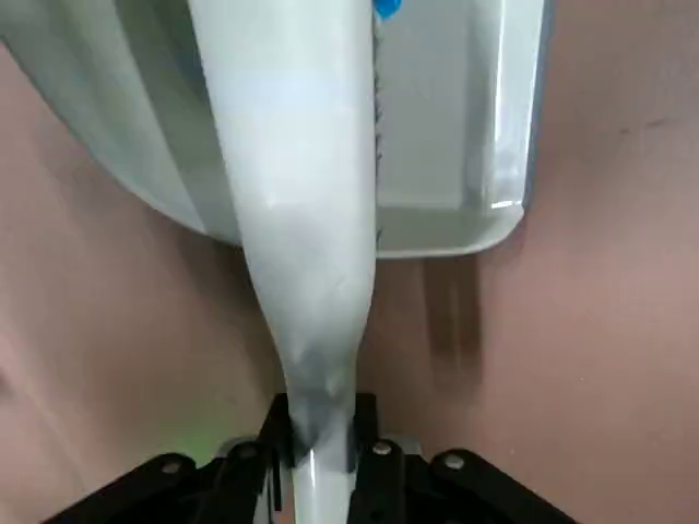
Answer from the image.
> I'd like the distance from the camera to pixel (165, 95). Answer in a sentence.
The camera sees pixel (165, 95) at a depth of 0.157m.
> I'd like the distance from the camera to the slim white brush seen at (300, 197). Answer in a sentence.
The camera sees the slim white brush seen at (300, 197) at a depth of 0.090m.
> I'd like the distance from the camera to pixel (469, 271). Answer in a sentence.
The camera sees pixel (469, 271) at a depth of 0.215m.
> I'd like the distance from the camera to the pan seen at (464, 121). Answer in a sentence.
The camera sees the pan seen at (464, 121) at a depth of 0.174m.
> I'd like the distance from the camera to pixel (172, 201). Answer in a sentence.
The camera sees pixel (172, 201) at a depth of 0.155m.
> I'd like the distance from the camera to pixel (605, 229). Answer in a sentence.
The camera sees pixel (605, 229) at a depth of 0.191m.
